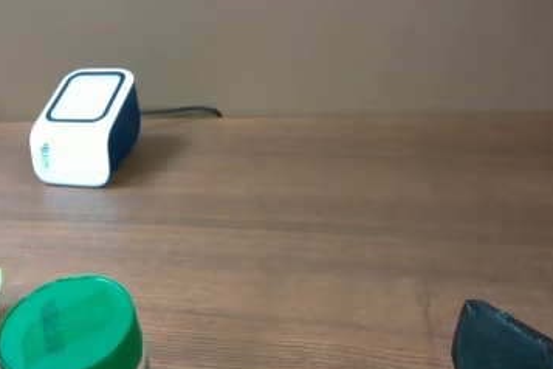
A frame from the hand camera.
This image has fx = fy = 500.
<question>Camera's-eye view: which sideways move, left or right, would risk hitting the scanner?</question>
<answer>Left</answer>
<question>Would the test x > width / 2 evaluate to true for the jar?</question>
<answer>No</answer>
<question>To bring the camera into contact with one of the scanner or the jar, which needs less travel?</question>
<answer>The jar</answer>
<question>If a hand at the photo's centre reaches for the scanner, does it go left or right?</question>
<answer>Left</answer>
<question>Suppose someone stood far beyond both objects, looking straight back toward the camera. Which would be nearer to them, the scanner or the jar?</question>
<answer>The scanner</answer>
